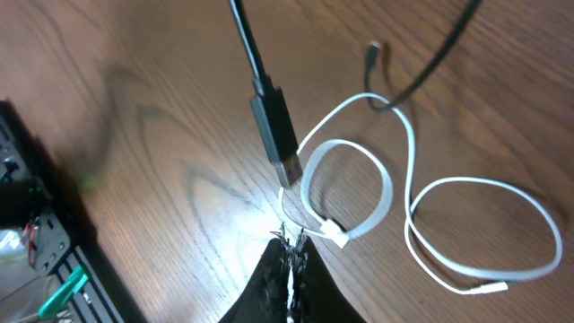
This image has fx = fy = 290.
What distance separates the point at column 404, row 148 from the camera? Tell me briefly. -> About 26.8 cm.
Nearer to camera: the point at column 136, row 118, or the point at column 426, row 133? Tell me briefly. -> Should be the point at column 426, row 133.
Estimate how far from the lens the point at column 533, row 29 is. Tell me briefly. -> Around 24.4 cm.
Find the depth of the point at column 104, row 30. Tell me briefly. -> The camera is 41.3 cm from the point at column 104, row 30.
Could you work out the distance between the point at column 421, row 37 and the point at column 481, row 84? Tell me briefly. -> That's roughly 6.8 cm.
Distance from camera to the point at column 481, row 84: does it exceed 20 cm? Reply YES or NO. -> YES
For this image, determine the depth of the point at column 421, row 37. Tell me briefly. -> That's 27.2 cm.
